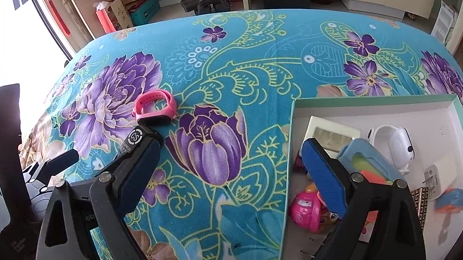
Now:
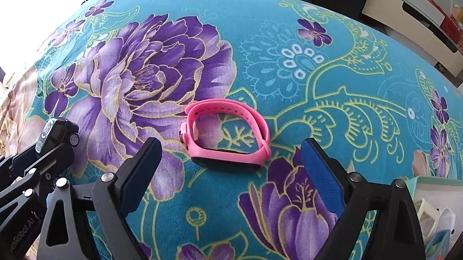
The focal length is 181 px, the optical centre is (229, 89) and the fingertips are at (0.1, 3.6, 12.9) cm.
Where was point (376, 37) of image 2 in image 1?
[274, 15]
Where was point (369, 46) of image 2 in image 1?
[263, 25]
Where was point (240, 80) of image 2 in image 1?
[164, 79]
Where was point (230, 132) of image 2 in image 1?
[159, 108]
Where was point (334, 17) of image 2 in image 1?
[234, 15]
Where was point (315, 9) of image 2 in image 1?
[220, 16]
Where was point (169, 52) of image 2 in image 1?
[128, 77]
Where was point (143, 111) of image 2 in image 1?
[117, 111]
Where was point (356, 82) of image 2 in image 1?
[244, 55]
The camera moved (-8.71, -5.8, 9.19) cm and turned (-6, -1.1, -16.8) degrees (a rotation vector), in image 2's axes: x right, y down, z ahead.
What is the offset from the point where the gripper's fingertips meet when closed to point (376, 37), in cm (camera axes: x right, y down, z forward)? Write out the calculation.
Same point in image 1: (274, 15)
Lens distortion: too large to triangulate
Depth ≈ 18.9 cm
Right of the camera ≈ 21.1 cm
Down from the camera ≈ -7.5 cm
From the fingertips = (right, down, depth) - fingertips = (21.1, -7.5, 18.9) - (0.1, 3.6, 12.9) = (21.0, -11.1, 6.0) cm
Would the fingertips close on that exact spot? no
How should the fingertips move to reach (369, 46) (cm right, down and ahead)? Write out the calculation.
Same point in image 1: (263, 25)
Lens distortion: too large to triangulate
Depth ≈ 17.8 cm
Right of the camera ≈ 18.2 cm
Down from the camera ≈ -5.6 cm
From the fingertips = (right, down, depth) - fingertips = (18.2, -5.6, 17.8) - (0.1, 3.6, 12.9) = (18.1, -9.2, 4.9) cm
Would the fingertips close on that exact spot? no
